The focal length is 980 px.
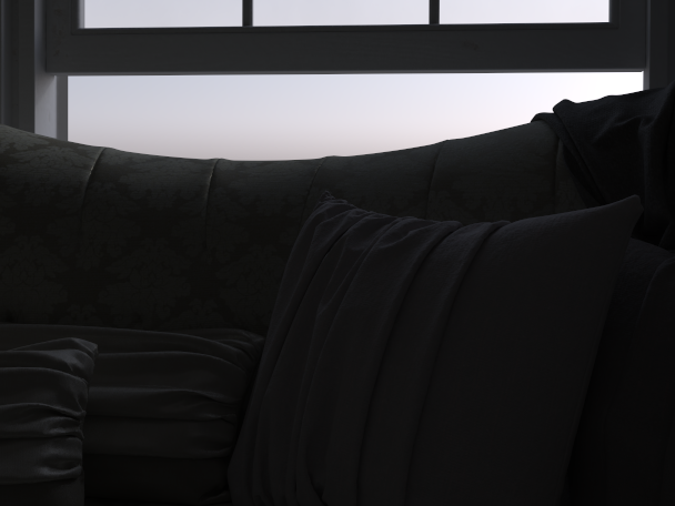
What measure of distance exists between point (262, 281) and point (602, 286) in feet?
1.98

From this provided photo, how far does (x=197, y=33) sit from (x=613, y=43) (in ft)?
3.07

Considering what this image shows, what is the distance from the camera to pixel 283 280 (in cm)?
144

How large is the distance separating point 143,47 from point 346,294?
1.22m

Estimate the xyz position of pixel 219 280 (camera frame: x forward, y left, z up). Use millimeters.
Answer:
(1603, 188, -43)

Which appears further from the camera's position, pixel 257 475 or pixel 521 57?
pixel 521 57

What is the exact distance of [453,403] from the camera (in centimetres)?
114

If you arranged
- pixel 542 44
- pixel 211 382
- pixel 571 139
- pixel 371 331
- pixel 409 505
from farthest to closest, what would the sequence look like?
pixel 542 44, pixel 571 139, pixel 211 382, pixel 371 331, pixel 409 505

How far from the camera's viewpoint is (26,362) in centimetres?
132

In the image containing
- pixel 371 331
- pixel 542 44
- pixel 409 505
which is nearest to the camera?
pixel 409 505

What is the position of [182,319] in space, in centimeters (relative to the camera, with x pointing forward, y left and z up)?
(160, 24, -10)

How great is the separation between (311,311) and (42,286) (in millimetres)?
522

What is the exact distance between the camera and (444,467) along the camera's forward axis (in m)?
1.12

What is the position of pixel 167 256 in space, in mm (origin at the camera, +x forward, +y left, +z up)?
(1627, 274, -6)

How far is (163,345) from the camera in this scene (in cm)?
150

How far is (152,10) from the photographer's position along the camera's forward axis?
7.57 feet

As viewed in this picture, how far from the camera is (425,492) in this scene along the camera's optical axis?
3.69 ft

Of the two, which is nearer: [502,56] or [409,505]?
[409,505]

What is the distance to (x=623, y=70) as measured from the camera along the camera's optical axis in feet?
6.95

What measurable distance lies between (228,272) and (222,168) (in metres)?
0.23

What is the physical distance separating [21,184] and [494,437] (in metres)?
0.97

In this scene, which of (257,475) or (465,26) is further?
(465,26)

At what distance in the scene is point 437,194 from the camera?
1.58 m
